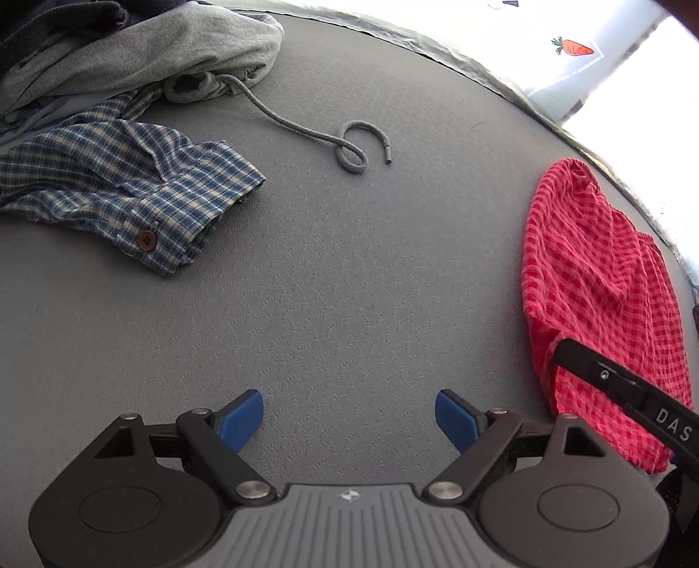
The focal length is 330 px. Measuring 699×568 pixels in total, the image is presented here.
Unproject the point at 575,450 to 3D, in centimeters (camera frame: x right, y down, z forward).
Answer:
(6.9, 4.0, 7.6)

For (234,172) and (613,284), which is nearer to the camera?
(234,172)

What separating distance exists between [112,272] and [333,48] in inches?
15.23

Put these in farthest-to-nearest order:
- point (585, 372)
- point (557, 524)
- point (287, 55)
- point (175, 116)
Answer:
1. point (287, 55)
2. point (175, 116)
3. point (585, 372)
4. point (557, 524)

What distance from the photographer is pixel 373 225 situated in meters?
0.23

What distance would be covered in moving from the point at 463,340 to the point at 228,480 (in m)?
0.19

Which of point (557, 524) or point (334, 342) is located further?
point (334, 342)

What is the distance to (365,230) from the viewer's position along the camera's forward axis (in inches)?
8.89

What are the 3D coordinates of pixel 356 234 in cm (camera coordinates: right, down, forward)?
(0.6, -5.8, 22.3)

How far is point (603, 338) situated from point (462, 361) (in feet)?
0.68

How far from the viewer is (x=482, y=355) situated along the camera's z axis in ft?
0.72

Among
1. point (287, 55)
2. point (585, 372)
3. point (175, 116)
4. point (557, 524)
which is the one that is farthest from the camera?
point (287, 55)

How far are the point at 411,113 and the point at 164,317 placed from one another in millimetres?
313

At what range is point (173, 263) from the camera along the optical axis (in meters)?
0.17

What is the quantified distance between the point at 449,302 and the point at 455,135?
0.22m

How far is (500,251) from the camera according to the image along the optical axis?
262mm

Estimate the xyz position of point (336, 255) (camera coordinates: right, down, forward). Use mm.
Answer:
(-8, -41, 213)

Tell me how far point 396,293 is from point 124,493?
191mm

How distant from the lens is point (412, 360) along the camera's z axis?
0.20 m

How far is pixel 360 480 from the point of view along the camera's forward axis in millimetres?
169

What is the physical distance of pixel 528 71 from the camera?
0.37m

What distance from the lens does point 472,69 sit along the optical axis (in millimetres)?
397
